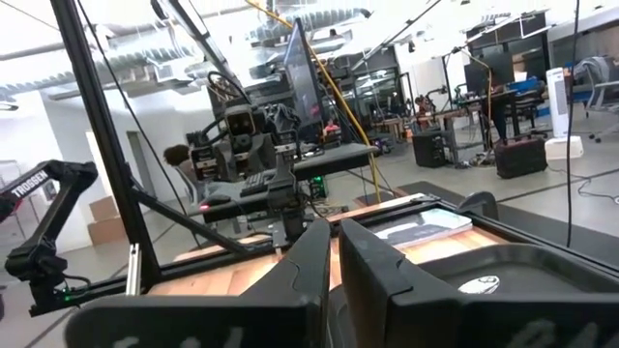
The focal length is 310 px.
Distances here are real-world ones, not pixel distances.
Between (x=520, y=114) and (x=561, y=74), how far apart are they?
85.3cm

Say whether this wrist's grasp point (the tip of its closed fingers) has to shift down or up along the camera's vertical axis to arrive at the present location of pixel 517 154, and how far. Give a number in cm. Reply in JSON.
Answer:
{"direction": "up", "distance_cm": 26.6}

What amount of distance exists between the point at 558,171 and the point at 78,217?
6.168m

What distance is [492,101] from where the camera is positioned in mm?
4236

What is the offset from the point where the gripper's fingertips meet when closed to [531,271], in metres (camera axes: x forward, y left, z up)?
(0.348, -0.319, -0.122)

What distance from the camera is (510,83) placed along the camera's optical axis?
14.447 feet

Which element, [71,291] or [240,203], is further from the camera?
[240,203]

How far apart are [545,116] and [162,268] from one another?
557.3 centimetres

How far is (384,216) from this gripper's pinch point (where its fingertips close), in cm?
72.9

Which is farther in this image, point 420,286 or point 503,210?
point 503,210

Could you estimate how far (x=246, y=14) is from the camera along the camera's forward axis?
14.829 feet

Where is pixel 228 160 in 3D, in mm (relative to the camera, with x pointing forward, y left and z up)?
(523, 133, 25)

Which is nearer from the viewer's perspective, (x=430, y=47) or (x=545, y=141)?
(x=545, y=141)

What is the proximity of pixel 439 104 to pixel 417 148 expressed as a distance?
102.5cm

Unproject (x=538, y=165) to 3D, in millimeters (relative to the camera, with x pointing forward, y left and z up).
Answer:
(3534, -2621, 117)

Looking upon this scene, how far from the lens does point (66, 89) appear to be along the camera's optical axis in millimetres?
4513

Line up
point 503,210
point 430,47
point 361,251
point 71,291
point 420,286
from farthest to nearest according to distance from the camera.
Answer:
point 430,47 > point 503,210 > point 71,291 > point 361,251 > point 420,286

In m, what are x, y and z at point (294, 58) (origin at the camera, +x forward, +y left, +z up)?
(1.426, 0.063, 0.537)

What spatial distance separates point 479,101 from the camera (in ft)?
13.870

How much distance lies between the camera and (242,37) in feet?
15.327

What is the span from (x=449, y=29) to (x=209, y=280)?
6039 mm

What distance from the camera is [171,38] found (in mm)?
4240

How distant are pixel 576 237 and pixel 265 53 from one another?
15.079 ft

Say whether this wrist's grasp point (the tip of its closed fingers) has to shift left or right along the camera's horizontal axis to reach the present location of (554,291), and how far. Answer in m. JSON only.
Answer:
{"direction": "right", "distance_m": 0.315}

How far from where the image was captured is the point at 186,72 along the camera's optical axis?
4.838m

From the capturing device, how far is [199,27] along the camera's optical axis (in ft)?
11.617

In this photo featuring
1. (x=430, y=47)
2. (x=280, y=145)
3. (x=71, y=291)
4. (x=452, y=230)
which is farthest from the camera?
(x=430, y=47)
